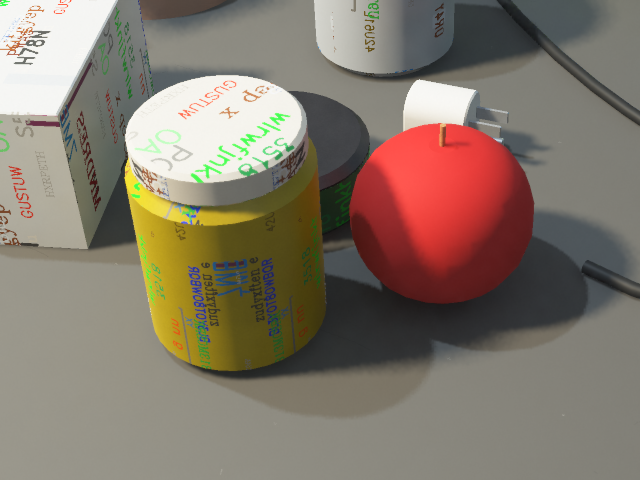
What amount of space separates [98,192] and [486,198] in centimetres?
20.0

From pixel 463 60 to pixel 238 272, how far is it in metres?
0.27

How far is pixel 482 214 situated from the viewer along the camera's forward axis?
0.49m

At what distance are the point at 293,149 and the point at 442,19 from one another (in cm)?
23.9

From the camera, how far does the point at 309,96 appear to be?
0.61 m

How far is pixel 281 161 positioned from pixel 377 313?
0.11 metres

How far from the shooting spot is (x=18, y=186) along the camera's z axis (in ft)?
1.84

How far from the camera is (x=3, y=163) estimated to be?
55.4 centimetres

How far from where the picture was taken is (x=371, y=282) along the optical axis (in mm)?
556

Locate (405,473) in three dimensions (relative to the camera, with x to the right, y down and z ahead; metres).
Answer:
(0.033, 0.090, 0.472)

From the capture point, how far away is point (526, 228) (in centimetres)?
51.3

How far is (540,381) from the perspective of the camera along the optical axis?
50.5cm

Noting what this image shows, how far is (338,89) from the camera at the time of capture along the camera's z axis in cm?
67.7

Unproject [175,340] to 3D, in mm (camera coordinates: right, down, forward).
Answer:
(-60, 42, 510)

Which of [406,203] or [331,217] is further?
[331,217]

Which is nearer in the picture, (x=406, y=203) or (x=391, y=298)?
(x=406, y=203)

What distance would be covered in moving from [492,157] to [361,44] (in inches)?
7.11

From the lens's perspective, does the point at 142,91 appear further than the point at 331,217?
Yes

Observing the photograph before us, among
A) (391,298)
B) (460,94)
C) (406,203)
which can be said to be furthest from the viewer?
(460,94)

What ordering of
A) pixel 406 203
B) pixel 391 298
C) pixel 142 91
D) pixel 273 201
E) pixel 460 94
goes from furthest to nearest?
pixel 142 91 → pixel 460 94 → pixel 391 298 → pixel 406 203 → pixel 273 201

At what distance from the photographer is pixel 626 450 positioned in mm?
475

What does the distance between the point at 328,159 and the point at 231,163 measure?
12.2cm

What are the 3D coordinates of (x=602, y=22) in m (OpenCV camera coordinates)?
(0.166, -0.127, 0.716)
